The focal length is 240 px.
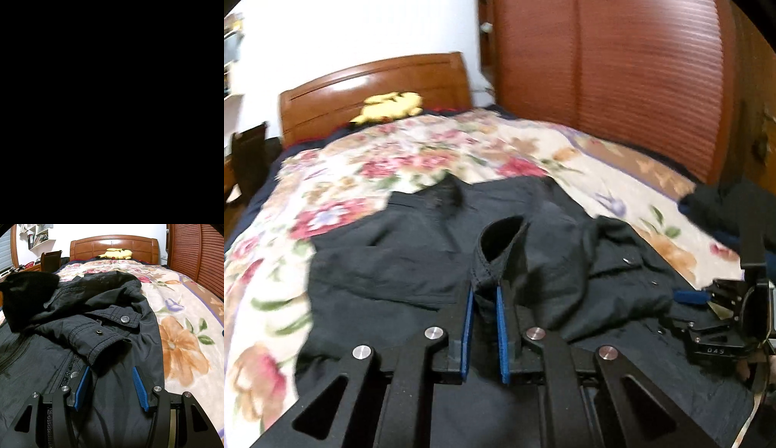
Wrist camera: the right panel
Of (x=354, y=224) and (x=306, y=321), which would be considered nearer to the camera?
(x=306, y=321)

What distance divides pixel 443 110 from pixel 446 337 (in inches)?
62.90

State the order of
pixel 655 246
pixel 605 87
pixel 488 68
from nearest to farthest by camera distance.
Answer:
1. pixel 655 246
2. pixel 605 87
3. pixel 488 68

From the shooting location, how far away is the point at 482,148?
792mm

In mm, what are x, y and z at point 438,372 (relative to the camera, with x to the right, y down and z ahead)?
(-18, 46, 61)

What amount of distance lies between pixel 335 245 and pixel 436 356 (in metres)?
0.335

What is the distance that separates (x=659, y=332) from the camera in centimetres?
20.7

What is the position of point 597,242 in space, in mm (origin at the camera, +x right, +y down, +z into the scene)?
(148, 26, 334)

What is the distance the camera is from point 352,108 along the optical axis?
1.197m

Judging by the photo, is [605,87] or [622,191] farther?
[605,87]

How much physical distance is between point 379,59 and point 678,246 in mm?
1852

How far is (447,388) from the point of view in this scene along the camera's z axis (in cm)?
18.0

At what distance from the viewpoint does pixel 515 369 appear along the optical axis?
6.3cm

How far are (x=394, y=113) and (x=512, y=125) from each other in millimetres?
789

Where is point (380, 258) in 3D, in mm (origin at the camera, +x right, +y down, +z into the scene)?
(-163, 48, 292)

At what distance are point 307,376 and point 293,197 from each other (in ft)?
2.351

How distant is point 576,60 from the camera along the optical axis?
0.820 metres

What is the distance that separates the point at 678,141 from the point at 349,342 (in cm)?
94.6

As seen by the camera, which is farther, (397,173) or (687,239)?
(397,173)

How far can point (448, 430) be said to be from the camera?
5.61 inches

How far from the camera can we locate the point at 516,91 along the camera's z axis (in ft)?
4.202

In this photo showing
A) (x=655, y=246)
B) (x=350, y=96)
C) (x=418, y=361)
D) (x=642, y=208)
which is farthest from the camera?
(x=350, y=96)

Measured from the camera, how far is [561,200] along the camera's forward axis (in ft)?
1.451
